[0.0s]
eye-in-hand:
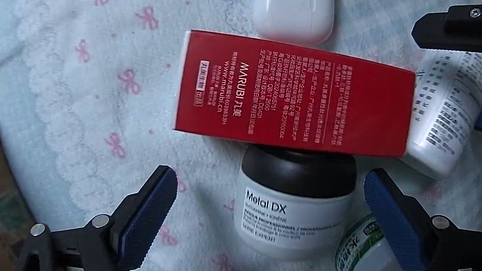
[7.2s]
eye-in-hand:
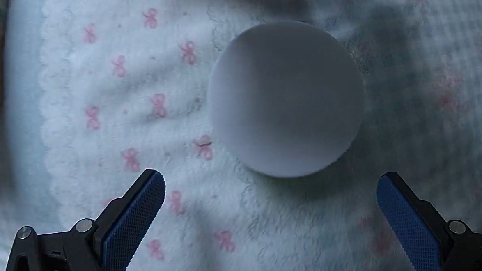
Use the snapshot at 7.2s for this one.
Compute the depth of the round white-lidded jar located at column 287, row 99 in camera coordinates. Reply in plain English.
99 mm.
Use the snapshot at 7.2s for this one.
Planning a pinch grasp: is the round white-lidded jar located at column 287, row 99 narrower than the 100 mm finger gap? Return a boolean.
true
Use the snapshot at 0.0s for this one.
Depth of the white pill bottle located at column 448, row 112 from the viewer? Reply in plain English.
99 mm or so.
